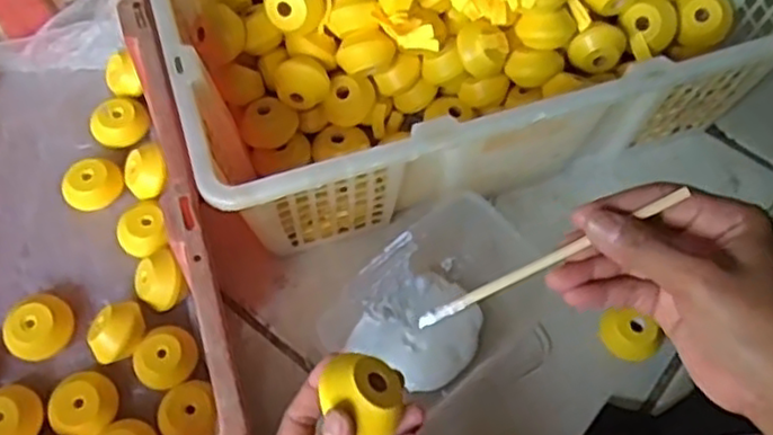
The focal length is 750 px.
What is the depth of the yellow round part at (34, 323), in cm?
58.1
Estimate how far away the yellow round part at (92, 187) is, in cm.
63.8
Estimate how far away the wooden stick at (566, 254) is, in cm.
36.2
